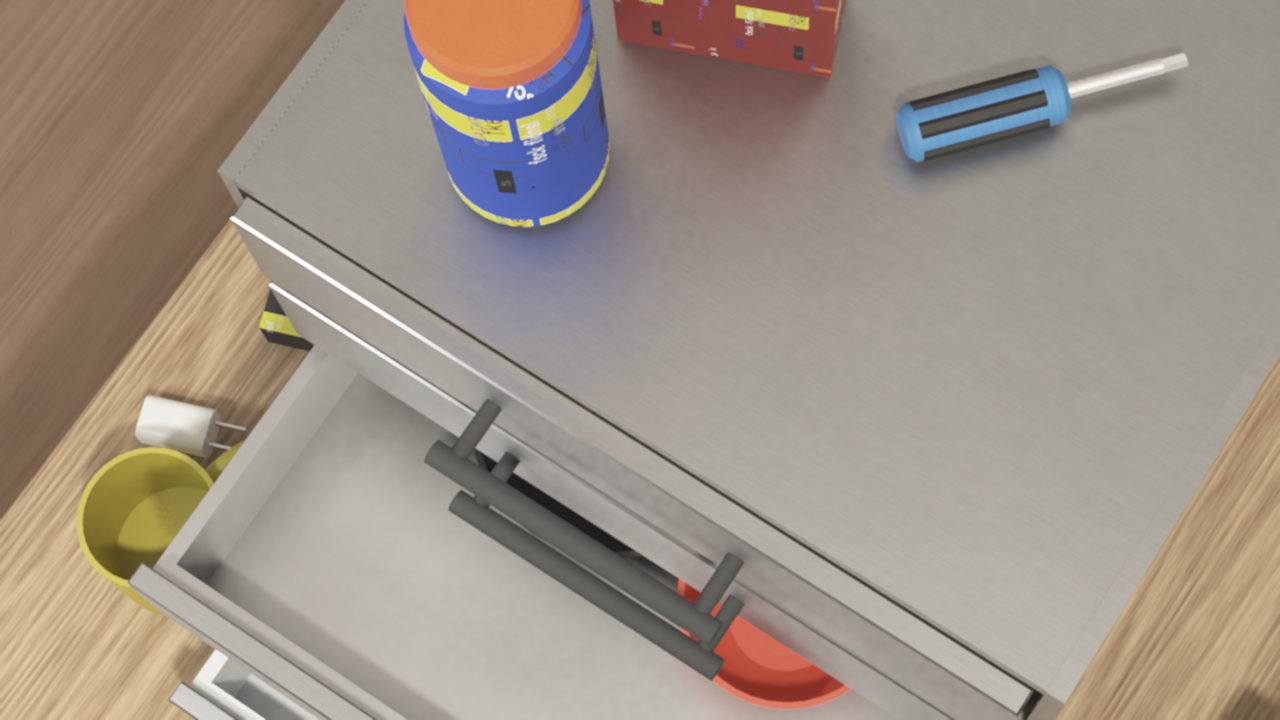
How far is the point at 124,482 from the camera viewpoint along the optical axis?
1336mm

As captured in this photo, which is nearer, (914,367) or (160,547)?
(914,367)

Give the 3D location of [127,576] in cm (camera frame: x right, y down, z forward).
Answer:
(-28.6, 12.1, 136.4)

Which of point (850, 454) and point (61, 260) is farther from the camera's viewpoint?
point (61, 260)

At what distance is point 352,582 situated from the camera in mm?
1181

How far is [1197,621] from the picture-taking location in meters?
1.34

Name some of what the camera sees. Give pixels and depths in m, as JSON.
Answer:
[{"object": "charger", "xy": [181, 426], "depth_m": 1.370}]

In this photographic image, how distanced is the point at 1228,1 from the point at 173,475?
2.138 ft

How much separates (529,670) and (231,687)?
230mm

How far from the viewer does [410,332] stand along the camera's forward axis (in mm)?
969

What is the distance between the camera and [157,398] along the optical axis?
137.8 centimetres

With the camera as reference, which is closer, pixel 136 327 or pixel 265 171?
pixel 265 171

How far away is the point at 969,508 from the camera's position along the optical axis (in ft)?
3.04

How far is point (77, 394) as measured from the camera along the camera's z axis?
2.21m

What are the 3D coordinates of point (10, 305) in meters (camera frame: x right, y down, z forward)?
(-0.577, -0.050, 2.243)

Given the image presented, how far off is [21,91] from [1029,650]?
161.4cm

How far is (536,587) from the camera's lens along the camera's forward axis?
1.18 meters

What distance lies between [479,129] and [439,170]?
110 millimetres
